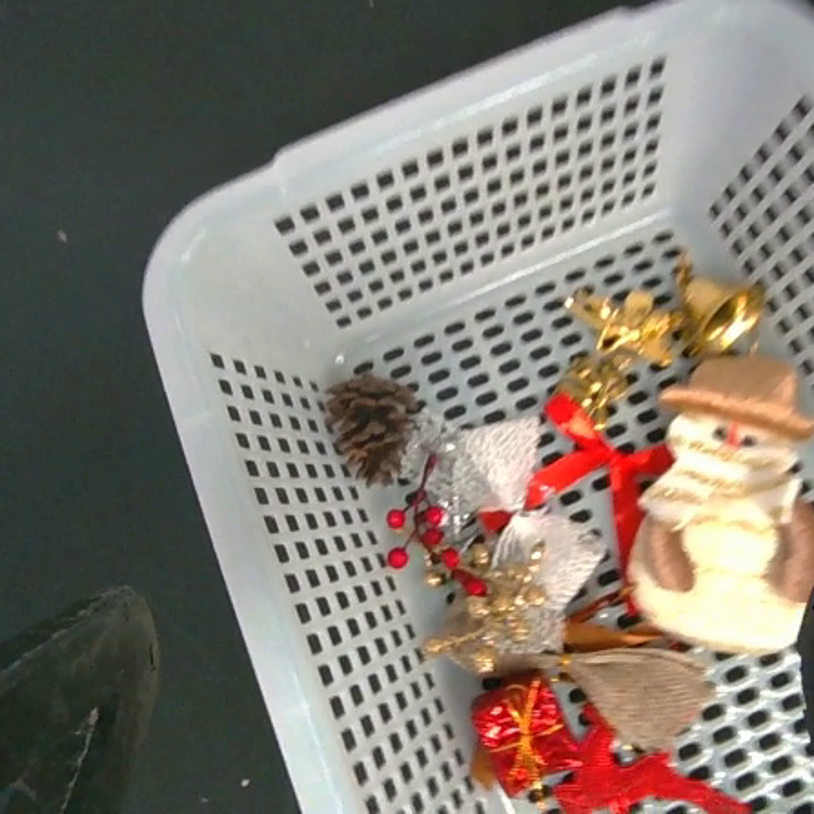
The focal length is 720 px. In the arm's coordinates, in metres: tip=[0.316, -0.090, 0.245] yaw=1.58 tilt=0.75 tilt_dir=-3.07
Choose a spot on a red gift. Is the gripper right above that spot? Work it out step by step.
Red gift: at (518, 718)
Where the gripper would land: (515, 612)
Error right in the image ≈ 0.001 m
Error up in the image ≈ -0.038 m
Image right, in the arm's axes = (cos(yaw), sin(yaw)) = (cos(1.58), sin(1.58)) = (-0.009, 1.000)
Image up, in the arm's axes = (-sin(yaw), cos(yaw)) = (-1.000, -0.009)
Move = error right × image right + error up × image up = 0.001 × (-0.009, 1.000) + (-0.038) × (-1.000, -0.009) = (0.038, 0.001) m
Target = tip + move = (0.316, -0.090) + (0.038, 0.001) = (0.354, -0.089) m
Length of the move = √(0.038² + 0.001²) = 0.038 m
Lined up (within 0.02 m)? 0.038 ≥ 0.02, so no
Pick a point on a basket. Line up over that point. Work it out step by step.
Basket: at (412, 244)
Where the gripper would land: (515, 612)
Error right in the image ≈ -0.043 m
Error up in the image ≈ 0.152 m
Image right, in the arm's axes = (cos(yaw), sin(yaw)) = (cos(1.58), sin(1.58)) = (-0.009, 1.000)
Image up, in the arm's axes = (-sin(yaw), cos(yaw)) = (-1.000, -0.009)
Move = error right × image right + error up × image up = -0.043 × (-0.009, 1.000) + 0.152 × (-1.000, -0.009) = (-0.152, -0.044) m
Target = tip + move = (0.316, -0.090) + (-0.152, -0.044) = (0.164, -0.134) m
Length of the move = √((-0.152)² + (-0.044)²) = 0.158 m
Lined up before moving (within 0.02 m)? 0.158 ≥ 0.02, so no
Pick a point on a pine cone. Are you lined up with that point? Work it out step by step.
Pine cone: at (372, 408)
Where the gripper would land: (515, 612)
Error right in the image ≈ -0.058 m
Error up in the image ≈ 0.081 m
Image right, in the arm's axes = (cos(yaw), sin(yaw)) = (cos(1.58), sin(1.58)) = (-0.009, 1.000)
Image up, in the arm's axes = (-sin(yaw), cos(yaw)) = (-1.000, -0.009)
Move = error right × image right + error up × image up = -0.058 × (-0.009, 1.000) + 0.081 × (-1.000, -0.009) = (-0.080, -0.059) m
Target = tip + move = (0.316, -0.090) + (-0.080, -0.059) = (0.236, -0.149) m
Length of the move = √((-0.080)² + (-0.059)²) = 0.099 m
Lined up (within 0.02 m)? 0.099 ≥ 0.02, so no
